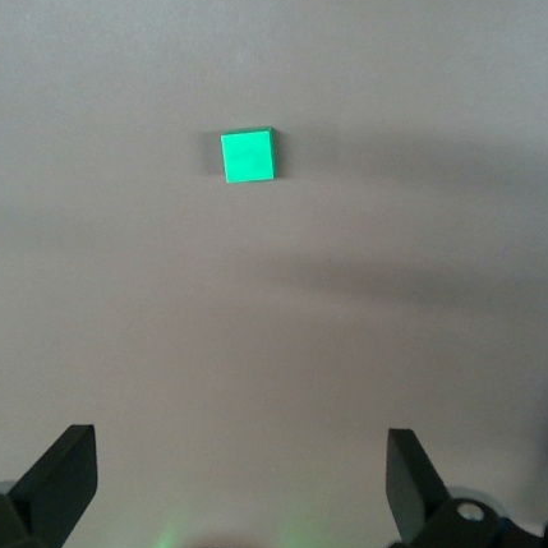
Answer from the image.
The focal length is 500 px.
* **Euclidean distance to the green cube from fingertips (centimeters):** 24
